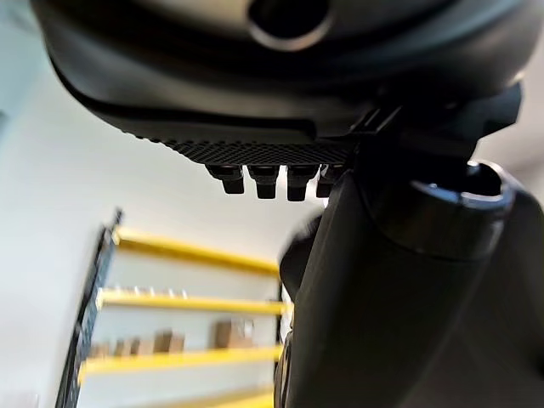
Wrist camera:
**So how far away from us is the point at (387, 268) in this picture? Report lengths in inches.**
Looks like 2.4 inches.

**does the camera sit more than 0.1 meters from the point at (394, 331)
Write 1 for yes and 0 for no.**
0

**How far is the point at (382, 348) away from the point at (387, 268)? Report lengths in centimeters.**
Approximately 2.5 centimeters.

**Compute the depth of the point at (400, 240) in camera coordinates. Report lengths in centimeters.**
It's 5.7 centimeters away.

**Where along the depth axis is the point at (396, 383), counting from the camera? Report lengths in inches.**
The camera is 2.9 inches from the point at (396, 383).

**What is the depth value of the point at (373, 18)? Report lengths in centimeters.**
That's 4.5 centimeters.

